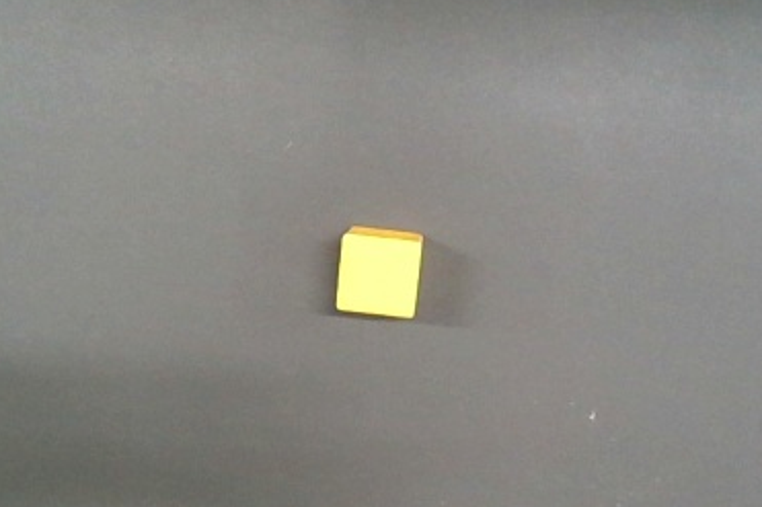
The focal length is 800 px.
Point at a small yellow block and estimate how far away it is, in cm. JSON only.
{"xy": [378, 257], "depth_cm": 50.5}
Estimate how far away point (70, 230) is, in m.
0.56
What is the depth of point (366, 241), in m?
0.50
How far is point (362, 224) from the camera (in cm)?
54.8
